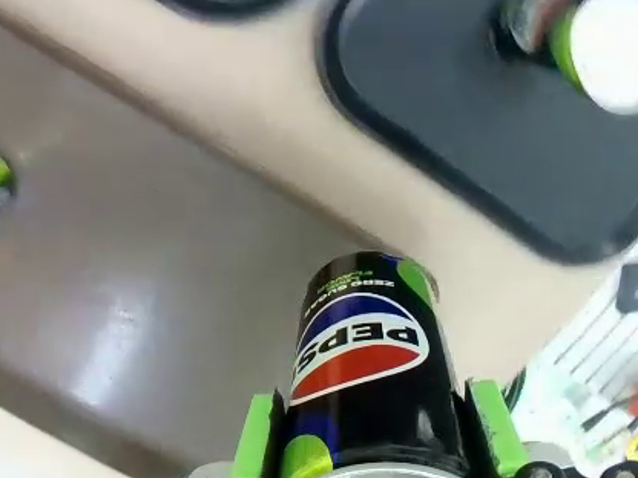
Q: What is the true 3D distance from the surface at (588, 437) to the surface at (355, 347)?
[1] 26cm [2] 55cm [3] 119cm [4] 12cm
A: 2
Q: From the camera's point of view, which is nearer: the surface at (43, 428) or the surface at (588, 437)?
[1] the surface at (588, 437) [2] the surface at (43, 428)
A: 2
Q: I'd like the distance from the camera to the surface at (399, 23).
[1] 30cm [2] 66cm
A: 1
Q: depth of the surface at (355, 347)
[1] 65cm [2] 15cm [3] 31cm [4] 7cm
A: 2
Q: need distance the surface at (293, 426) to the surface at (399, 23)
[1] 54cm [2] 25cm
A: 2
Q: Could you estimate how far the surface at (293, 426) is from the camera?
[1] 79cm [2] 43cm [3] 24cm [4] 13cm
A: 4
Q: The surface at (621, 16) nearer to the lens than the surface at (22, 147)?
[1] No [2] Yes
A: 2
